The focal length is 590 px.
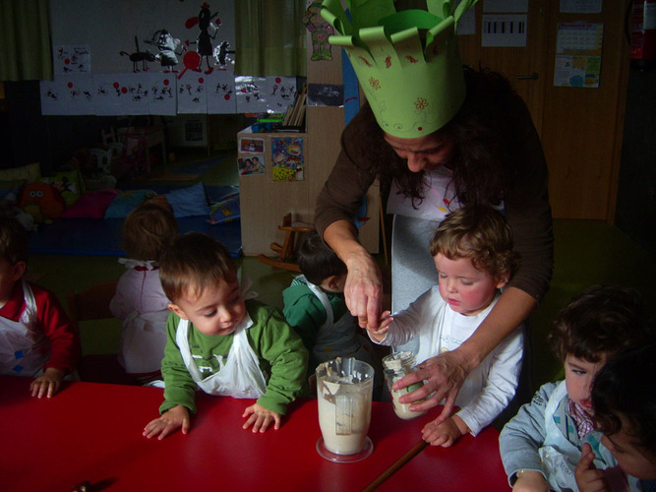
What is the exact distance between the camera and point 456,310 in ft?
4.57

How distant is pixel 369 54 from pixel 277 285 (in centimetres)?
269

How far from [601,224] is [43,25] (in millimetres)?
5035

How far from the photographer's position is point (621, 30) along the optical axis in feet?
15.5

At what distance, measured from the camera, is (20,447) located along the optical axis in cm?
108

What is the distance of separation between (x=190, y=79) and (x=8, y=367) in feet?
12.3

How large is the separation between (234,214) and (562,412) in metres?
4.04

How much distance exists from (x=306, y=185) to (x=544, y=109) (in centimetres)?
223

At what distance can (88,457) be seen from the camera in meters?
1.05

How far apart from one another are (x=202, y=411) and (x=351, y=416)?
341 mm

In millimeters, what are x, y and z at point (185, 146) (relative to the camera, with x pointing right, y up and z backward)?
(-2074, 1452, -8602)

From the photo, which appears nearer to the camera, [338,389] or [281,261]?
[338,389]

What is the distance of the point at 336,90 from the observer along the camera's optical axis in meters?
3.96

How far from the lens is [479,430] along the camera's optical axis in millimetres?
1100

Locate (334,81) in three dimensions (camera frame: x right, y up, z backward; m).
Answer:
(0.05, 1.10, -3.97)

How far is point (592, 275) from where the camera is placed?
3.86 metres

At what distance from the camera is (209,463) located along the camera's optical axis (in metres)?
1.01

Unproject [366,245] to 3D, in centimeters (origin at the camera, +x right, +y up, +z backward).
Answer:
(28, 0, -429)

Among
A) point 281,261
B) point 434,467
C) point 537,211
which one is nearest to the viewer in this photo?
point 434,467

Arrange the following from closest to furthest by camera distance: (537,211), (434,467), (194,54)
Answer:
(434,467)
(537,211)
(194,54)

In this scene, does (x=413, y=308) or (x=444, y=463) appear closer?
(x=444, y=463)

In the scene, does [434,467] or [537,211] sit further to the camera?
[537,211]

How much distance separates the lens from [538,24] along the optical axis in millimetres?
4734
